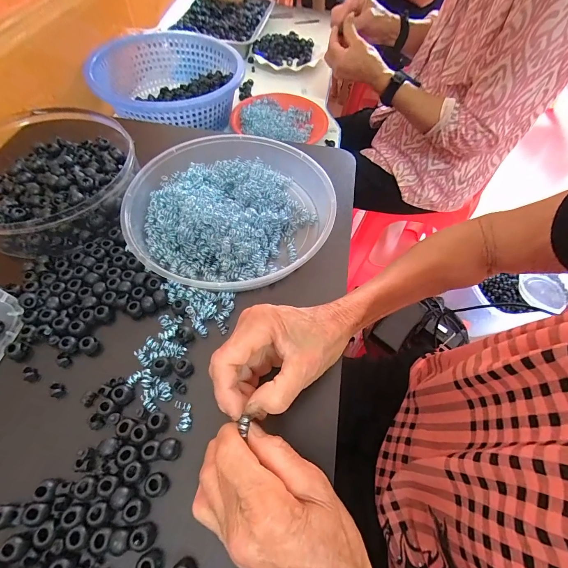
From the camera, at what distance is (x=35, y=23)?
0.698 m

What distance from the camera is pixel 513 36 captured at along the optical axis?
45.3 cm

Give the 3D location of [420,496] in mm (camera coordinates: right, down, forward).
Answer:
(137, 213, 309)

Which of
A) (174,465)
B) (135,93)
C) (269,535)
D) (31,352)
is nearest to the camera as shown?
(269,535)

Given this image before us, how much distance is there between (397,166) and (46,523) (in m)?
0.783

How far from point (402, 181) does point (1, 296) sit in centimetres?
71.9

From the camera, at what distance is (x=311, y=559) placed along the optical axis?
0.162 meters

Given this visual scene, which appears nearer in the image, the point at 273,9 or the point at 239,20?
the point at 239,20

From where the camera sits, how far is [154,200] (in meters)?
0.368

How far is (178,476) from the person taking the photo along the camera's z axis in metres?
0.249

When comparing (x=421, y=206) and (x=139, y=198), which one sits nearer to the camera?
(x=139, y=198)

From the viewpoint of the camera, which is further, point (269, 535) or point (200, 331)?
point (200, 331)

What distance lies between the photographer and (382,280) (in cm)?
29.1

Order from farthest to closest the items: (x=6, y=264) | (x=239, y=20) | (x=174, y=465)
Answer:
(x=239, y=20)
(x=6, y=264)
(x=174, y=465)

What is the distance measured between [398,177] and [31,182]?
0.665m

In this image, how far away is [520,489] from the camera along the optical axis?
205 mm

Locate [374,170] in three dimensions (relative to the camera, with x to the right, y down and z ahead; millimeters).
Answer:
(212, -265, 722)

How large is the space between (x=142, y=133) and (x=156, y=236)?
0.224 meters

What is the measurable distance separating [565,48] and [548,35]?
0.135 ft

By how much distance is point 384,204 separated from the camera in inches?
30.13

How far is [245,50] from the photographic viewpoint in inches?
31.63

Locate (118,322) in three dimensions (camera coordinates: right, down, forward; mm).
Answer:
(-167, 39, 313)

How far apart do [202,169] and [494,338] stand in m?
0.385
